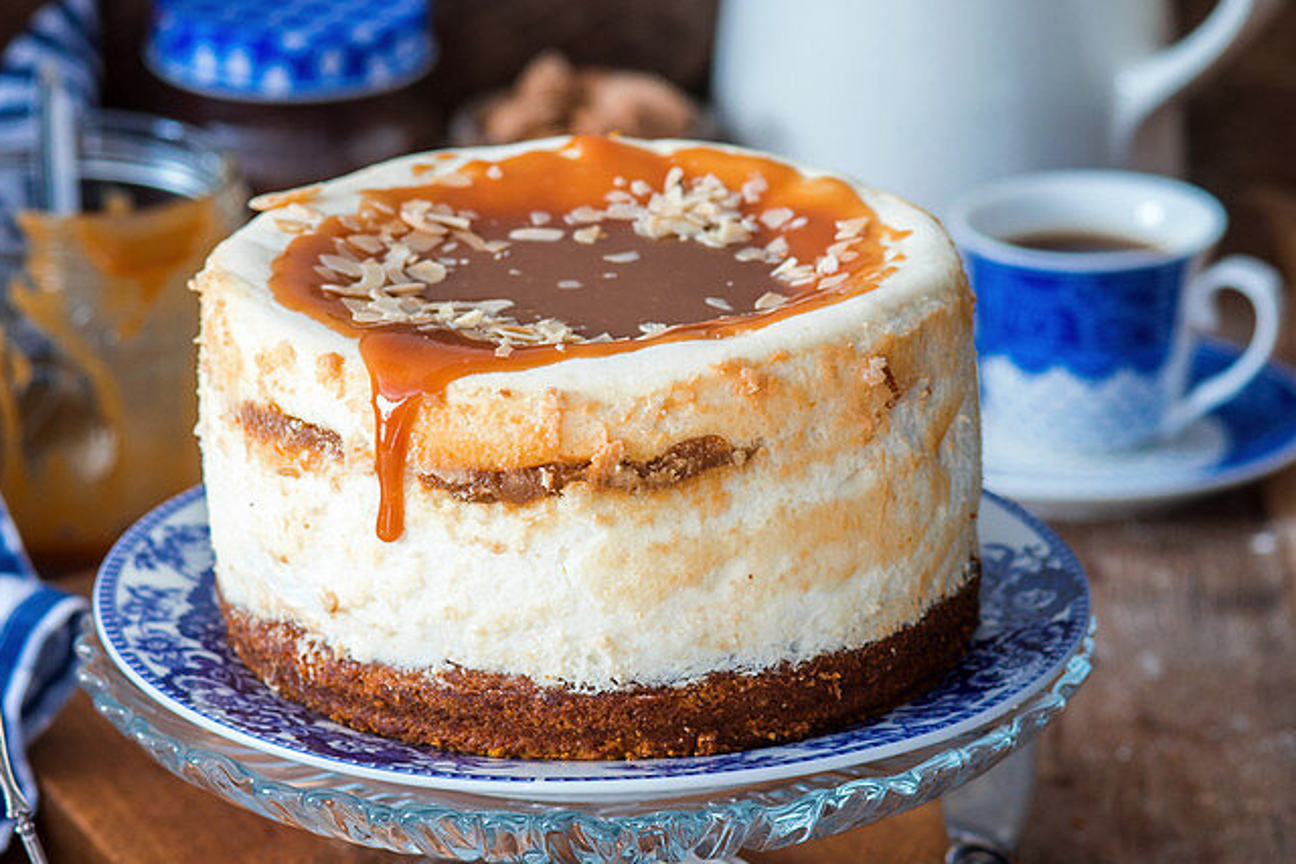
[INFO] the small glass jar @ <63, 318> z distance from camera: 1.17 meters
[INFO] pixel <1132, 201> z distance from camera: 1.23 meters
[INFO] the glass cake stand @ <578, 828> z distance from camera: 0.87 meters
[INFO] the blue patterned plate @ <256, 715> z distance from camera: 0.91 meters
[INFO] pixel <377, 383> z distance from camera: 0.87 meters
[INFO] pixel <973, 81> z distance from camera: 1.29 meters
